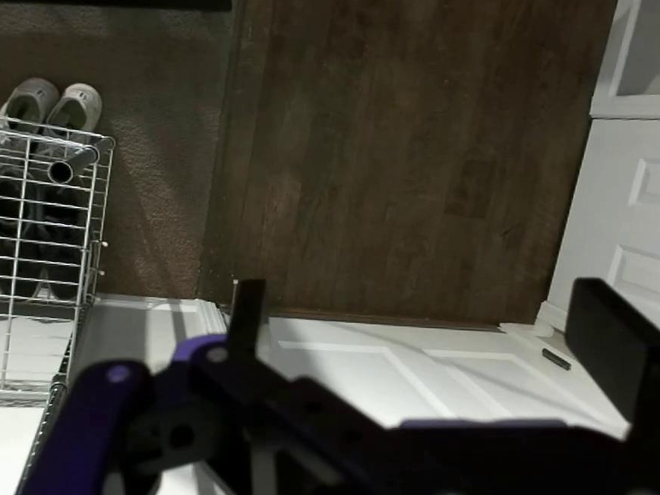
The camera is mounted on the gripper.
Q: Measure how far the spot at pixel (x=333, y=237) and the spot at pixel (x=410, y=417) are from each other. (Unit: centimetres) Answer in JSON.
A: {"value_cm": 67.8}
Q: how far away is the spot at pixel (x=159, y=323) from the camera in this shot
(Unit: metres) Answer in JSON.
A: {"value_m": 1.390}
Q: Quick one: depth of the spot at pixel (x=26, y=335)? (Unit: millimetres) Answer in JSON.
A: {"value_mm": 1144}
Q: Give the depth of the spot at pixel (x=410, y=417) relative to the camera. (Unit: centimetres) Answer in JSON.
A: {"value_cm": 115.3}
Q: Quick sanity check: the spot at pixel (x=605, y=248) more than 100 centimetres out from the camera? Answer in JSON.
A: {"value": true}
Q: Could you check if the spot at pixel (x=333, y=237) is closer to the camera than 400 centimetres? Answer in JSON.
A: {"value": true}
